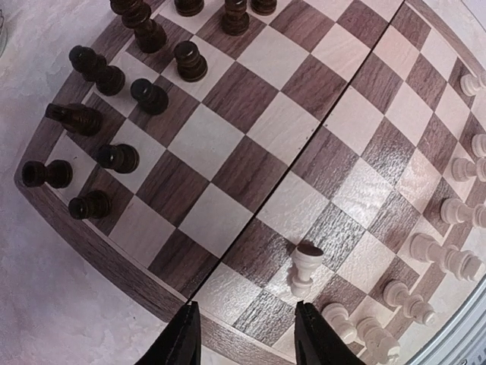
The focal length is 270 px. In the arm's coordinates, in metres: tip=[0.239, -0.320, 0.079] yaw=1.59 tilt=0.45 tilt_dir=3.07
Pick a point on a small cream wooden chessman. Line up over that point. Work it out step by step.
Small cream wooden chessman: at (463, 264)
Where the gripper would land: (243, 274)
Gap right in the image ≈ 0.111 m
Gap up in the image ≈ 0.006 m
Image right, in the arm's axes = (cos(yaw), sin(yaw)) = (cos(1.59), sin(1.59)) = (-0.019, 1.000)
Image up, in the arm's axes = (-sin(yaw), cos(yaw)) = (-1.000, -0.019)
Move = gap right · image right + gap up · image up = 0.111 · (-0.019, 1.000) + 0.006 · (-1.000, -0.019) = (-0.008, 0.111) m
Goal = tip + move = (0.239, -0.320) + (-0.008, 0.111) = (0.231, -0.209) m
Length of the move = √((-0.008)² + 0.111²) = 0.111 m
Lined up before the move (within 0.02 m)? 0.111 ≥ 0.02, so no
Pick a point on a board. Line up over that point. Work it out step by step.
Board: at (323, 128)
Where the gripper would land: (243, 274)
Gap right in the image ≈ 0.046 m
Gap up in the image ≈ 0.078 m
Image right, in the arm's axes = (cos(yaw), sin(yaw)) = (cos(1.59), sin(1.59)) = (-0.019, 1.000)
Image up, in the arm's axes = (-sin(yaw), cos(yaw)) = (-1.000, -0.019)
Move = gap right · image right + gap up · image up = 0.046 · (-0.019, 1.000) + 0.078 · (-1.000, -0.019) = (-0.079, 0.045) m
Goal = tip + move = (0.239, -0.320) + (-0.079, 0.045) = (0.160, -0.275) m
Length of the move = √((-0.079)² + 0.045²) = 0.091 m
Lined up before the move (within 0.02 m)? 0.091 ≥ 0.02, so no
